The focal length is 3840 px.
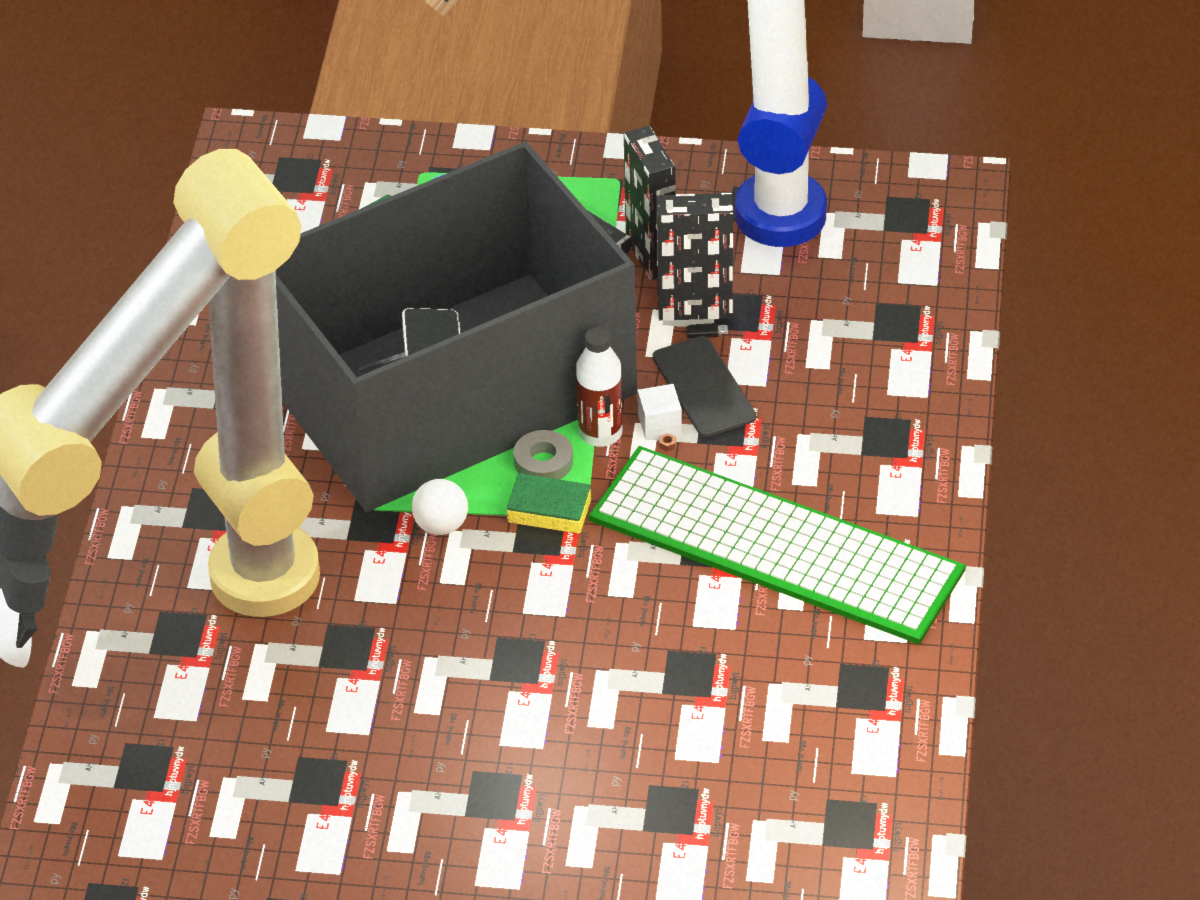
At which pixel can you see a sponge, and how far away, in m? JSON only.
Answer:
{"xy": [549, 503], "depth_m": 4.580}

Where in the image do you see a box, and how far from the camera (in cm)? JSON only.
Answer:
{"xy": [643, 190], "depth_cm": 479.5}

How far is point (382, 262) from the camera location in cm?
473.2

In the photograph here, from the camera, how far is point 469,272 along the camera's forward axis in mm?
4828

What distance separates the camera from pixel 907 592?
448.8 centimetres

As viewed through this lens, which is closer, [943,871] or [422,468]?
[943,871]

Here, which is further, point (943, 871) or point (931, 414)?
point (931, 414)

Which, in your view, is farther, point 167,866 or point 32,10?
point 32,10

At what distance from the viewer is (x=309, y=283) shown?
4687 millimetres

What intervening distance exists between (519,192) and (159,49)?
2.000m

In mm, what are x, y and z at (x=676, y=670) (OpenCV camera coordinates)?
(88, 255, 4435)

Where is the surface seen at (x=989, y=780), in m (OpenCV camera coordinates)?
(0.556, 0.472, 5.483)

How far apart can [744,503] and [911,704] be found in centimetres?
35.5

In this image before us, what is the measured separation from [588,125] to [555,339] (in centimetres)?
125.2

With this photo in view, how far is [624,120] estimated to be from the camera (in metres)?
6.021

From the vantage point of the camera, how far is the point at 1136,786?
17.947 ft

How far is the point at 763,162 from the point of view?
15.859 feet

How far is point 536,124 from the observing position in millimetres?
5798

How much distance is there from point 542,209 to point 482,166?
9.9cm
